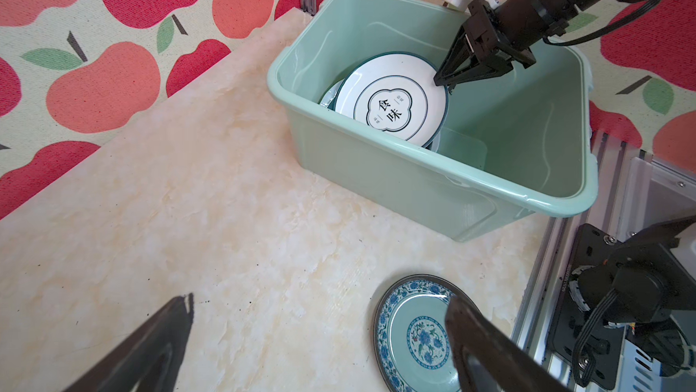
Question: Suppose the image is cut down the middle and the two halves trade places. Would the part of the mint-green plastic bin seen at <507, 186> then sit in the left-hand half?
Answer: yes

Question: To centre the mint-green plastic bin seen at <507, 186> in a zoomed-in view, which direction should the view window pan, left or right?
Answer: right

